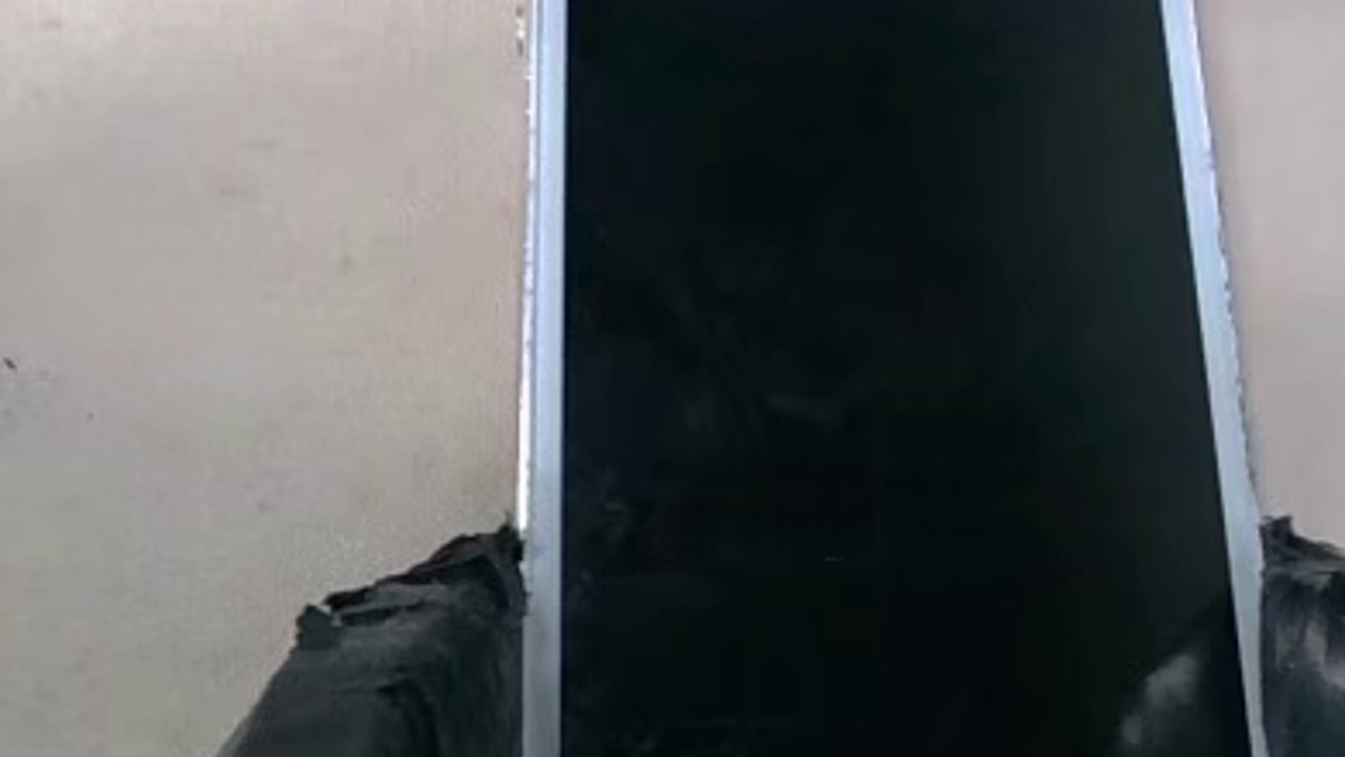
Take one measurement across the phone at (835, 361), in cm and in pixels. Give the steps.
Real size ≈ 5.6 cm
Edge pixels: (524, 361), (1236, 361)
Apparent size = 1236 − 524 = 712 px
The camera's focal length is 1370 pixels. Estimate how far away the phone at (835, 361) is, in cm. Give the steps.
Depth = focal length × real size ÷ apparent size = 1370 × 5.6 ÷ 712 = 10.8 cm
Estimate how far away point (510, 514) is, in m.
0.109
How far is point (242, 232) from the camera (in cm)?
11.5
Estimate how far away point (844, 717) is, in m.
0.098
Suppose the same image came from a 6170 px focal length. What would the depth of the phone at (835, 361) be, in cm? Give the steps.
Depth = focal length × real size ÷ apparent size = 6170 × 5.6 ÷ 712 = 48.5 cm
